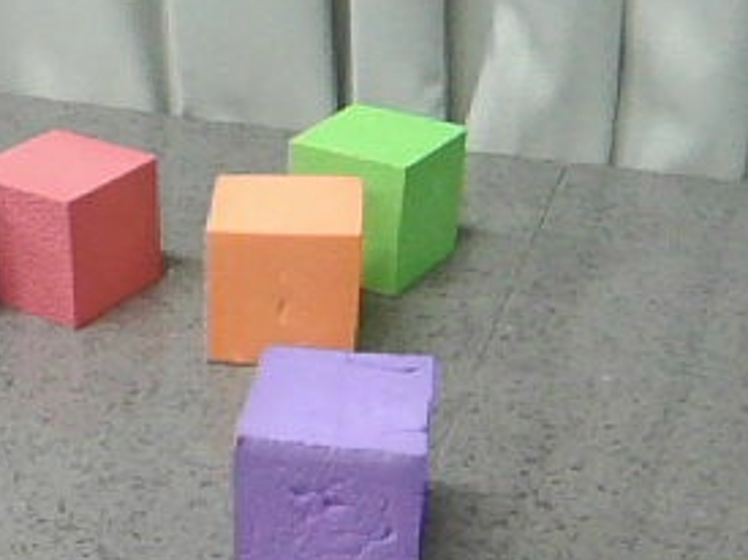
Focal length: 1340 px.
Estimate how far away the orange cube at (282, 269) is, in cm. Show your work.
True size ≈ 6.0 cm
Edge pixels: (208, 269), (360, 269)
Apparent size = 360 - 208 = 152 px
Depth = focal length · true size / apparent size = 1340 · 6.0 / 152 = 52.9 cm
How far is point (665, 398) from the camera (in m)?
0.534
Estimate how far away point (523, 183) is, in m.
0.715
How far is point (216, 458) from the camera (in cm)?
50.2
